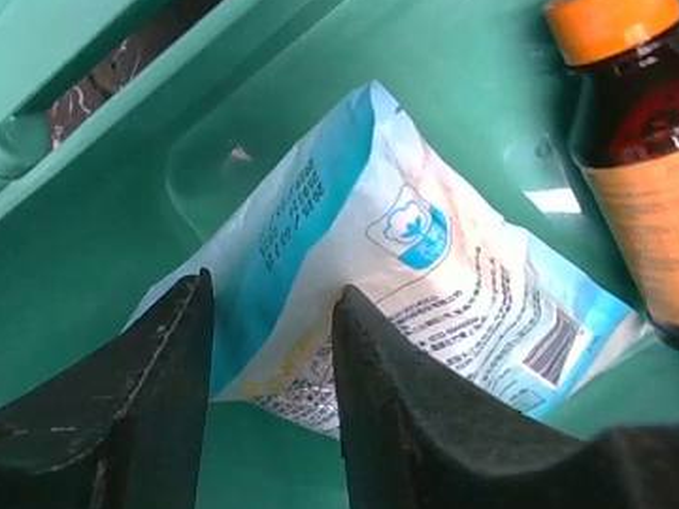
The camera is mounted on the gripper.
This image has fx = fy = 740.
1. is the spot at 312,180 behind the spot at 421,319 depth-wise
no
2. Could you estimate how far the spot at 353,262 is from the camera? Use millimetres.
140 millimeters
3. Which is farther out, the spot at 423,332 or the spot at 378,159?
the spot at 423,332
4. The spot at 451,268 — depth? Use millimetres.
151 millimeters
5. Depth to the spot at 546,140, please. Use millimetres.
217 millimeters
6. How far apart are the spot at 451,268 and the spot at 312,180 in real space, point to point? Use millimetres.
35 millimeters
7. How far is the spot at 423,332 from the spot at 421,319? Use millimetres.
5 millimeters
